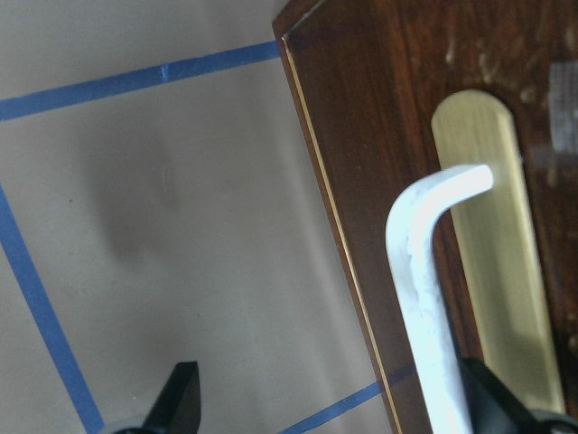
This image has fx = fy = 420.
Q: What distance is the spot at pixel (162, 206) from the camera at (inches)?
A: 9.6 inches.
Q: For this image, determine the depth of the slim white handle at (424, 297). (in inches)
A: 4.9 inches.
Q: Work out how far the spot at pixel (443, 273) is from the camera's viewpoint. (in inches)
A: 6.5 inches.
